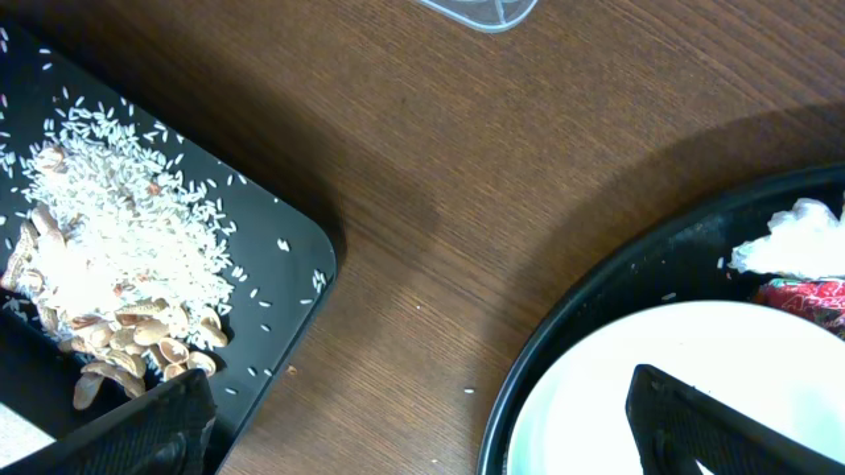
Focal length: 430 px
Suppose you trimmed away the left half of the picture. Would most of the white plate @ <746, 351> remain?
Yes
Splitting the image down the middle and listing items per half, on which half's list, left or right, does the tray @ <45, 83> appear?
Left
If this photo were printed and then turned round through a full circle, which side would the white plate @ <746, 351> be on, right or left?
Right
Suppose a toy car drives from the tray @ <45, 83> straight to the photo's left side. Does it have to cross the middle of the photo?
No
